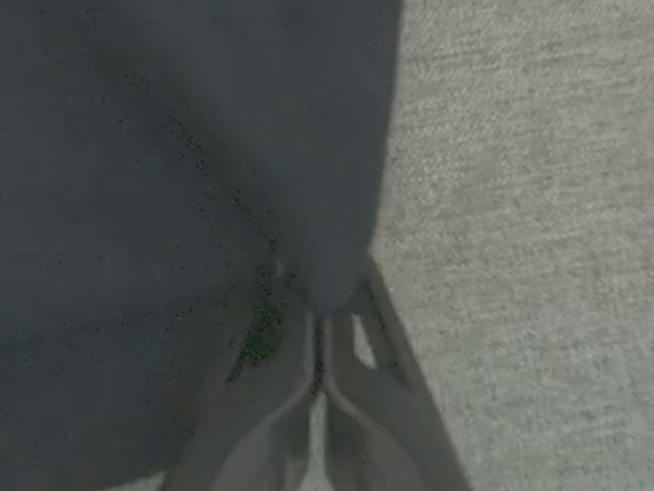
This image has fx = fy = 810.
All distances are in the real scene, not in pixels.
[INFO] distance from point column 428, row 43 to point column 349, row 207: 3.7 centimeters
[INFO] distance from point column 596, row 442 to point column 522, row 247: 3.5 centimeters
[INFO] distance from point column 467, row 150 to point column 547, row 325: 3.2 centimeters
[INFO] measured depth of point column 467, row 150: 13.6 centimeters
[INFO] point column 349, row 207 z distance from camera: 11.7 centimeters
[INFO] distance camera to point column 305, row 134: 11.8 centimeters
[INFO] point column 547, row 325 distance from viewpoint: 13.8 centimeters
